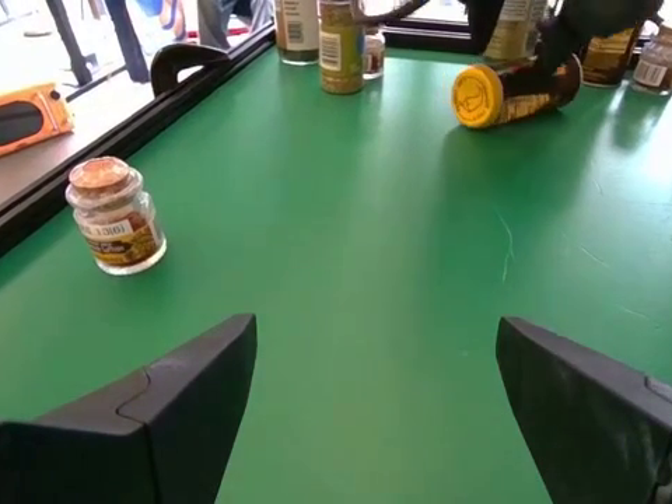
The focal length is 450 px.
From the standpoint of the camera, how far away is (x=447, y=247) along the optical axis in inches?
11.00

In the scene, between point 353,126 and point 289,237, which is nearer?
point 289,237

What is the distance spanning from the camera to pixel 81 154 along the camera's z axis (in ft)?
1.113

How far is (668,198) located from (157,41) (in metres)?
3.000

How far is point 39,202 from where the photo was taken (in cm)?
29.9

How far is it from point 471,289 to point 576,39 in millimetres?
210

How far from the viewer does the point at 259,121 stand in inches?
16.25

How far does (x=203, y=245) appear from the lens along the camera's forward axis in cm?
28.5

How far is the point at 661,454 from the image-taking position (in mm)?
59

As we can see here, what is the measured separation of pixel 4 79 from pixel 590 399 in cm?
271.9

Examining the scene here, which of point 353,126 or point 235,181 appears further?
point 353,126

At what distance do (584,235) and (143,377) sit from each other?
0.286 metres

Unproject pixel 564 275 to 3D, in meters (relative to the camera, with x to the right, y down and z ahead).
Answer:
(0.132, 0.013, 0.260)

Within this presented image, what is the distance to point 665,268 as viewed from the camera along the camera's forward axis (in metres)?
0.262

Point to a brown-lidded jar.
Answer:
(115, 214)

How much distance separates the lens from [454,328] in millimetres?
232

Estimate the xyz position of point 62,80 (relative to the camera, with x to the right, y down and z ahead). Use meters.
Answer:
(-1.543, -0.966, 2.547)

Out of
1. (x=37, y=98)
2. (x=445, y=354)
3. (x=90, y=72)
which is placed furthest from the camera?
(x=90, y=72)
